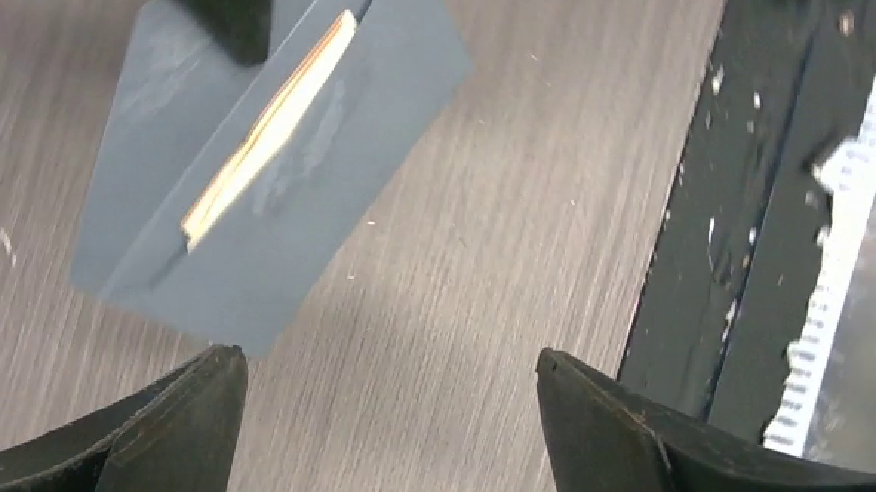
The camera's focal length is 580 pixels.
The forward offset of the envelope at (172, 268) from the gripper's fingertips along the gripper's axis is 9.1 centimetres.
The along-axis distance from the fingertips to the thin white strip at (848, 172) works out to 20.7 centimetres.
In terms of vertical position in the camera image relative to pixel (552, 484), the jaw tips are further up.
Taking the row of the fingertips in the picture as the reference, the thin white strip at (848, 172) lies above it.
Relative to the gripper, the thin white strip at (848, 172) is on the right.
